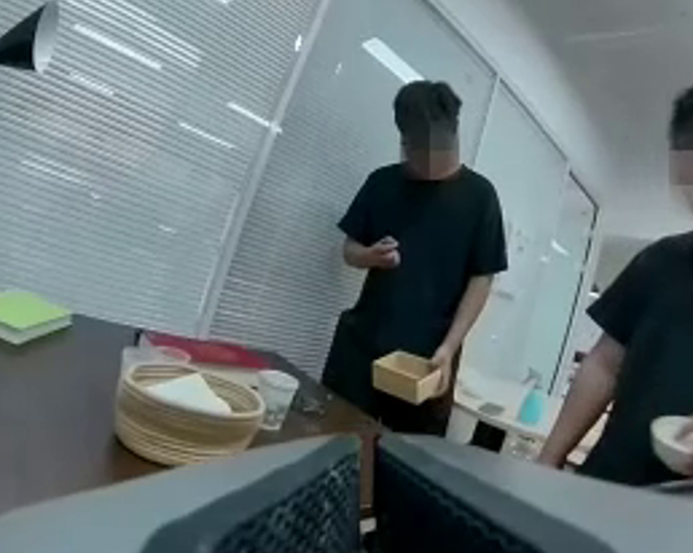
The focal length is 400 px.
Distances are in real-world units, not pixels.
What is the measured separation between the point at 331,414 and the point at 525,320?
7.212 feet

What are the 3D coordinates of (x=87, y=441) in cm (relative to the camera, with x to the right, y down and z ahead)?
(-32.5, 21.1, 45.1)

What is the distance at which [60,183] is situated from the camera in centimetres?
94.8

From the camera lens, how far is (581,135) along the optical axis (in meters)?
2.863

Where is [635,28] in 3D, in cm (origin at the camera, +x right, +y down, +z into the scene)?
(216.1, -184.4, 229.5)

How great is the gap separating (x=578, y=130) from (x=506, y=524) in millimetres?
3508

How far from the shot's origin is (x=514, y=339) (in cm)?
263.1

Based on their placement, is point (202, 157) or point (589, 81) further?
point (589, 81)

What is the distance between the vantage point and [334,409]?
0.930m

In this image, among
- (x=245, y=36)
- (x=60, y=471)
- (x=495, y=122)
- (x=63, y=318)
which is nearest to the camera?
(x=60, y=471)

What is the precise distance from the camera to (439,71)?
172.8cm

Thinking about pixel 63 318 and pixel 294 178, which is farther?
pixel 294 178

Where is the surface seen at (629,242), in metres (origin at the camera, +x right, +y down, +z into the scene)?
(2.750, -0.292, 3.420)

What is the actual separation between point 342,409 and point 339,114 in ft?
3.465

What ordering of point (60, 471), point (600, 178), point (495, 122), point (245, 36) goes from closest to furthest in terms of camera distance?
point (60, 471), point (245, 36), point (495, 122), point (600, 178)

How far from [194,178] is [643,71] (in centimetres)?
350.5

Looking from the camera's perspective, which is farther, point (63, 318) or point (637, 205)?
point (637, 205)

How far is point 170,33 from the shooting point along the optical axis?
3.379ft

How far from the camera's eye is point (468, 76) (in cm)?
186.7

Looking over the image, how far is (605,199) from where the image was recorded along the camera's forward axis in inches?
133.70

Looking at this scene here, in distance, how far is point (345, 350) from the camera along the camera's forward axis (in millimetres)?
1309

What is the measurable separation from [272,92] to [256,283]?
0.650 meters

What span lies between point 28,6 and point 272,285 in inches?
44.32
